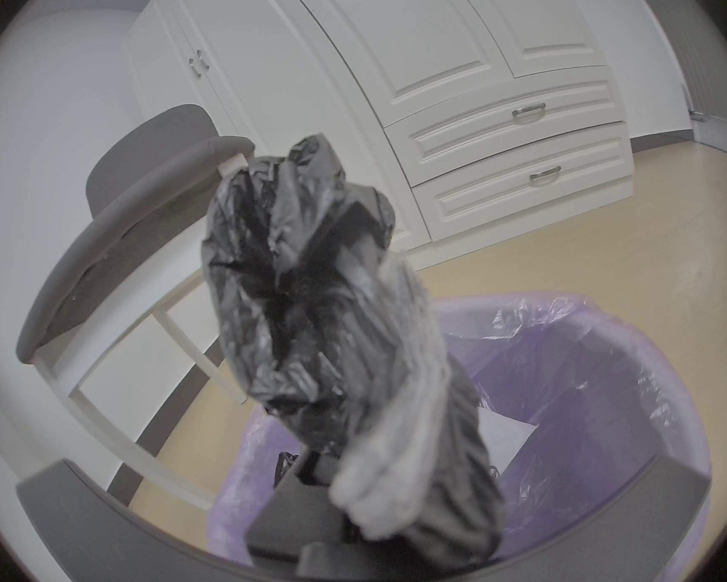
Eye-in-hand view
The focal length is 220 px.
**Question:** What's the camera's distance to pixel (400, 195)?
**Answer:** 0.599m.

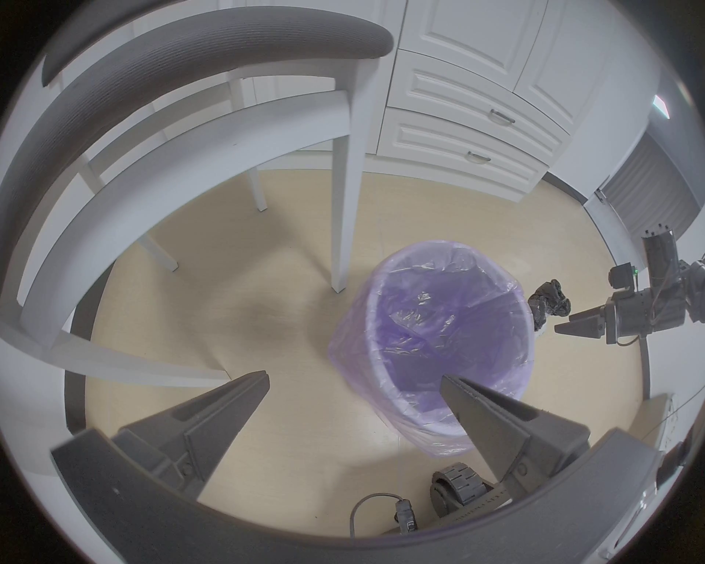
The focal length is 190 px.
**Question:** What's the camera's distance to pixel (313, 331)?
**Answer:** 0.404m.

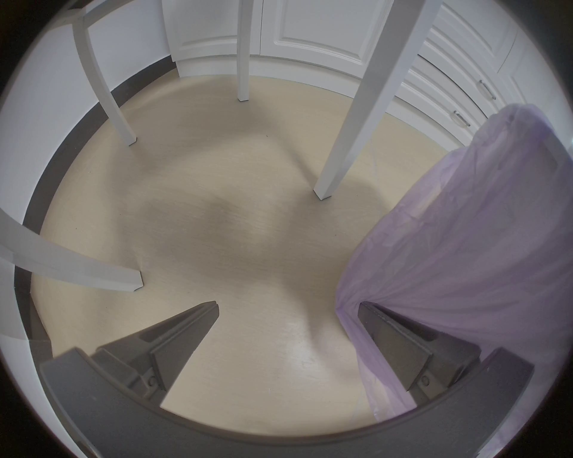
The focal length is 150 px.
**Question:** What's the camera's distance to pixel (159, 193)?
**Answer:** 0.223m.

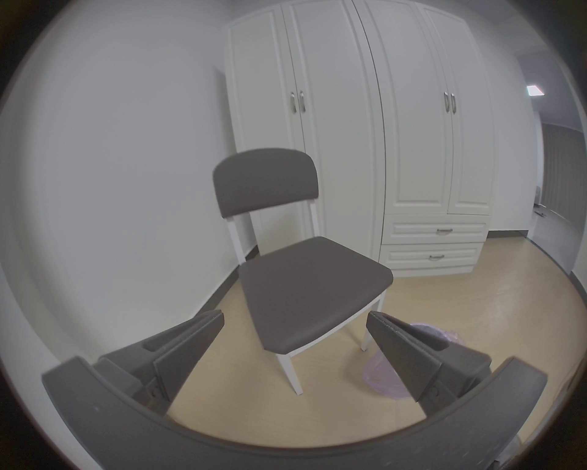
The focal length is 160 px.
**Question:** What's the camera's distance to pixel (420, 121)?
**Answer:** 0.525m.

